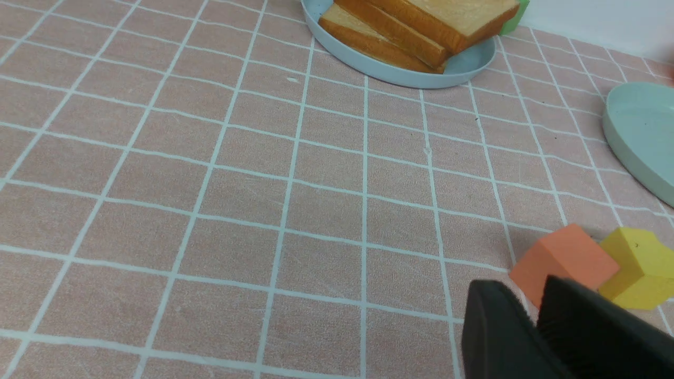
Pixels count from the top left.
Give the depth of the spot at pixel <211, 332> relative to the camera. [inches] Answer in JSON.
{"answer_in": 8.6}
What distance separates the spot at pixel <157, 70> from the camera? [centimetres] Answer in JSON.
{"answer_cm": 33.5}
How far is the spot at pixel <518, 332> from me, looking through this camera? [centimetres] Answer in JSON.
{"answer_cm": 9.3}
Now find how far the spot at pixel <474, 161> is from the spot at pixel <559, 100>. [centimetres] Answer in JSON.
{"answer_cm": 15.7}
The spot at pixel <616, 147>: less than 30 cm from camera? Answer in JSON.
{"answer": false}
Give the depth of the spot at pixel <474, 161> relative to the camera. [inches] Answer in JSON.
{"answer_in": 14.0}
